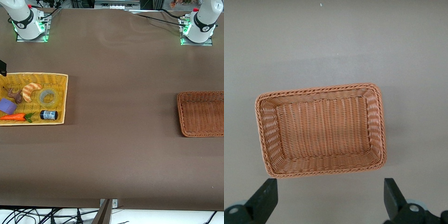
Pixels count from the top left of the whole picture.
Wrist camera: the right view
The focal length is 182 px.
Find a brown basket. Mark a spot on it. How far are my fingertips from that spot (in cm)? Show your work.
Where the fingertips would meet: at (331, 182), depth ≈ 16.4 cm
Brown basket: at (317, 88), depth ≈ 48.2 cm
Forward = object depth − fingertip depth = 48.2 − 16.4 = 31.8 cm
Right of the fingertips ≈ -5.6 cm
Down from the fingertips ≈ -12.9 cm
Total distance = √(forward² + right² + down²) = √(31.8² + (-5.6)² + (-12.9)²) = 34.8 cm
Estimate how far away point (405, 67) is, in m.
0.537
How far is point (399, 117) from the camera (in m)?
0.555
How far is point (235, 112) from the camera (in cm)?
55.3
